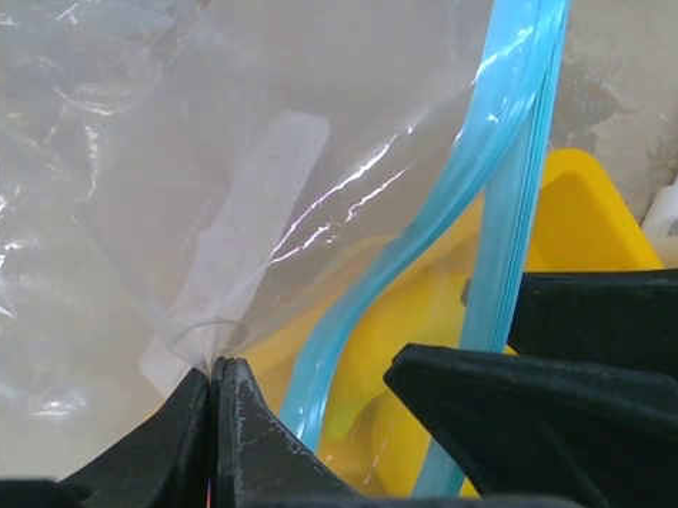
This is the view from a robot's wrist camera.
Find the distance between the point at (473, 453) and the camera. Around 5.6 inches.
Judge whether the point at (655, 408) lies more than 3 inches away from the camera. Yes.
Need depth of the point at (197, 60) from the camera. Around 12.4 inches.
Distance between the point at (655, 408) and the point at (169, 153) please Around 9.9 inches.
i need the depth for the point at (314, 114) Around 12.3 inches.
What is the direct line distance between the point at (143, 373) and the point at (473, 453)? Around 7.7 inches.
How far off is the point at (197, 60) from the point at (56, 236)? Around 4.6 inches.
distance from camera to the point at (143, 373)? Around 11.5 inches.
